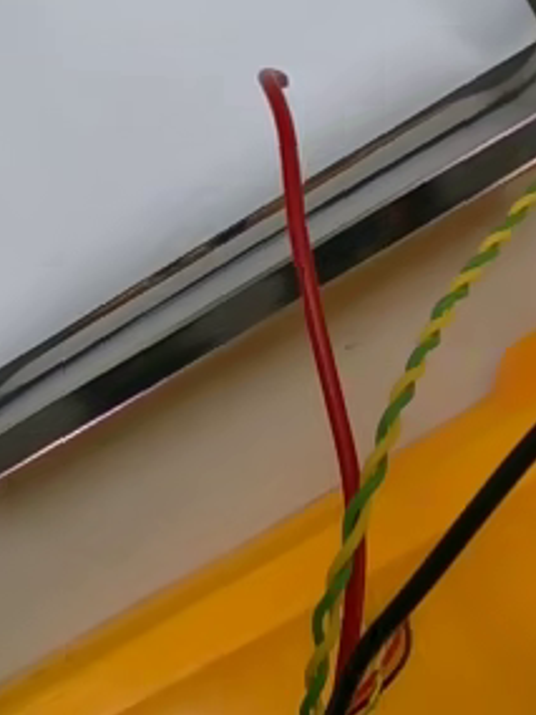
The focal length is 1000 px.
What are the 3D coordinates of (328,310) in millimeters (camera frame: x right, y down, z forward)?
(18, -14, 287)

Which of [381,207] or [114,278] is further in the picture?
[114,278]

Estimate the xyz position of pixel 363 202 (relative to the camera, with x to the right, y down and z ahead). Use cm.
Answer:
(2.4, -3.9, 25.2)

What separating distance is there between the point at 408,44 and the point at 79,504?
17.0 cm

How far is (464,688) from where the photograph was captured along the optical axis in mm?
319

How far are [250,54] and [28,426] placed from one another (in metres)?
0.117

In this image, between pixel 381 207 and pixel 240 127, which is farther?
pixel 240 127

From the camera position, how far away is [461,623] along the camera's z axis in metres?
0.311

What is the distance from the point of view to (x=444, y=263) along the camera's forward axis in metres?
0.280

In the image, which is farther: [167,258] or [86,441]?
[86,441]

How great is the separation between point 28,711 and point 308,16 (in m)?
0.193

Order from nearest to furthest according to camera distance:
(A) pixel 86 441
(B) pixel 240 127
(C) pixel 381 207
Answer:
(C) pixel 381 207
(B) pixel 240 127
(A) pixel 86 441

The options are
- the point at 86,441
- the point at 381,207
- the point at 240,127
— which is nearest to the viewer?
the point at 381,207

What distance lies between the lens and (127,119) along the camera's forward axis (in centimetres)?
27.2

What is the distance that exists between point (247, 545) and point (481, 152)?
14.3cm

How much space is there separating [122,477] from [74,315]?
0.178ft

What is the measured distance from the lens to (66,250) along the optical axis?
28.5 centimetres

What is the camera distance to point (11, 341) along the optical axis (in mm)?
295

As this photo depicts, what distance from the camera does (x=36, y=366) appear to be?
29.2 centimetres

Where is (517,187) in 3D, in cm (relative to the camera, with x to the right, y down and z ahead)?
(6.9, -4.7, 27.1)

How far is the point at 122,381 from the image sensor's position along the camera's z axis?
0.874 ft

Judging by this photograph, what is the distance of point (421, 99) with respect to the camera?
26.3cm
